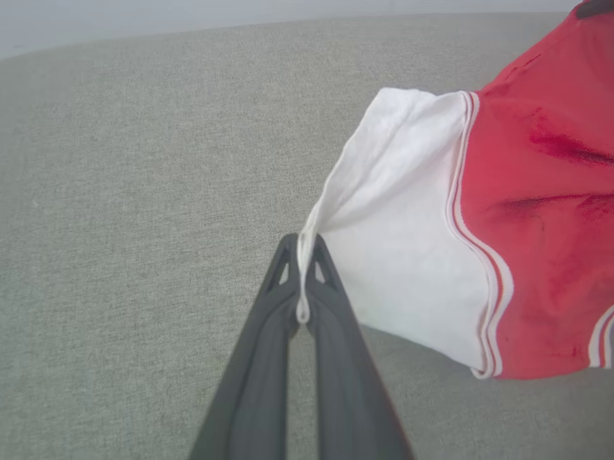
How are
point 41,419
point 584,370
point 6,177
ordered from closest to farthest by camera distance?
point 41,419 < point 584,370 < point 6,177

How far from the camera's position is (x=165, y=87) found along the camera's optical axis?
0.298 metres

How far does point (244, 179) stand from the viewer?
9.37 inches

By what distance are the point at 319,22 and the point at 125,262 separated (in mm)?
344

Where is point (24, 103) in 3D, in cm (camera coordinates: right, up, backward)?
(-27.5, 12.3, -29.5)

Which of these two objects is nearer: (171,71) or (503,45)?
(171,71)

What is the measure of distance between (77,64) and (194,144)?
20.7 cm

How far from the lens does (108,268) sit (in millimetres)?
203

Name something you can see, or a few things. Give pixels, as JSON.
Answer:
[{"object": "white sleeve", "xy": [393, 223]}]

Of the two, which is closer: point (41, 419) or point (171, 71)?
point (41, 419)

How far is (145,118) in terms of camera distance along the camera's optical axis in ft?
0.896

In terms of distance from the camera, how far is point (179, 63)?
1.062 feet

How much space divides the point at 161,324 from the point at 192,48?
1.008 feet

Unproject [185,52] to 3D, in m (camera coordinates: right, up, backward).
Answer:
(-0.135, 0.198, -0.339)

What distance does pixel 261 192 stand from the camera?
0.762 feet

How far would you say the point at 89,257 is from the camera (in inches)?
8.16

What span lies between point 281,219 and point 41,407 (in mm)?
173

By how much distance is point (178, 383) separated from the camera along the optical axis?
0.581ft
